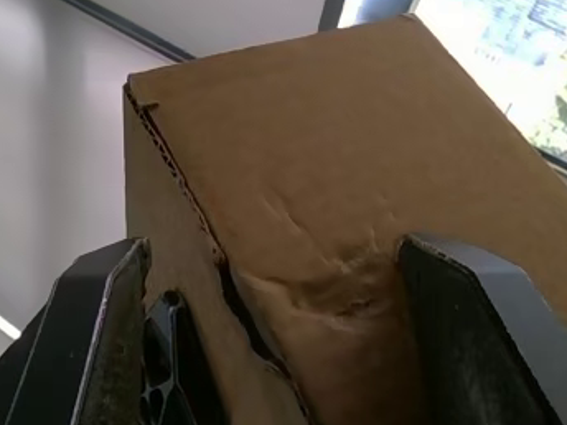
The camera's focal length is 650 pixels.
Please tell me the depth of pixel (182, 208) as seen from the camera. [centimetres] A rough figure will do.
The camera is 11 centimetres from pixel (182, 208).
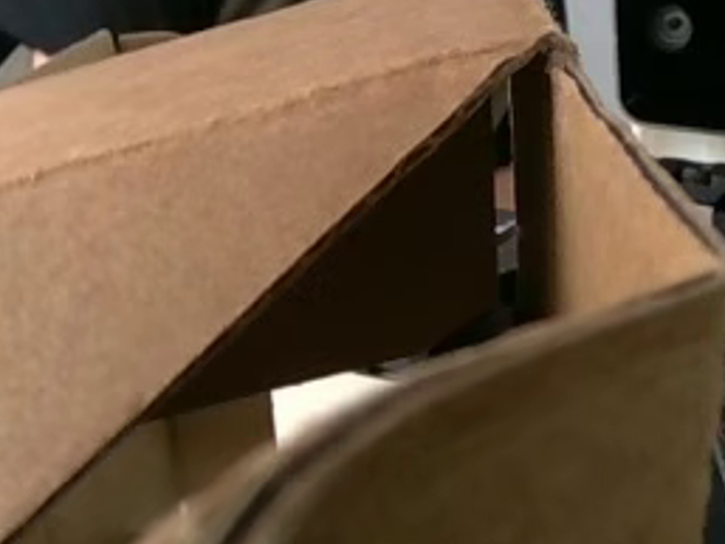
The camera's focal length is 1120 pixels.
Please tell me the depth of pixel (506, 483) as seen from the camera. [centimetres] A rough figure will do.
The camera is 5 centimetres from pixel (506, 483).
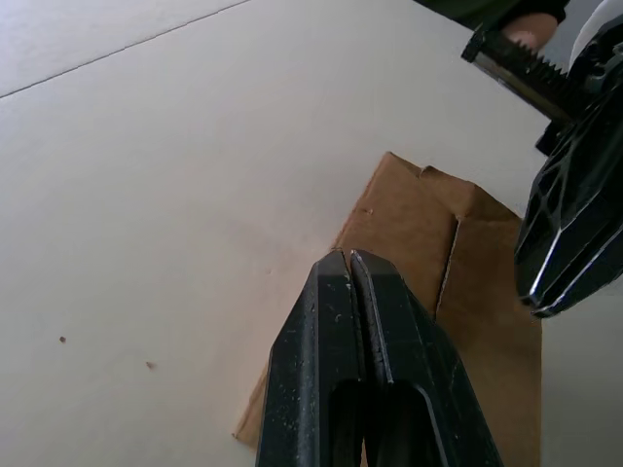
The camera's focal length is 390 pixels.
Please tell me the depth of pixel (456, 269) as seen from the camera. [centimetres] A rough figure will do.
The camera is 12 centimetres from pixel (456, 269).
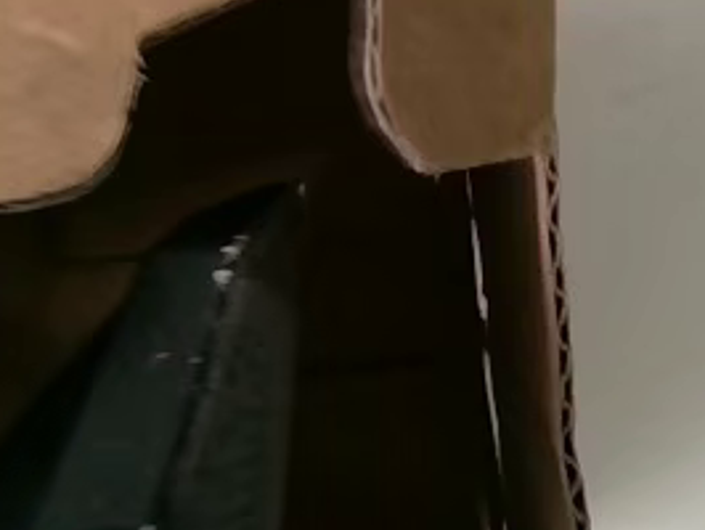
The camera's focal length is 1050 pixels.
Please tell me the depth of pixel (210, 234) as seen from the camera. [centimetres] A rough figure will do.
The camera is 8 centimetres from pixel (210, 234).
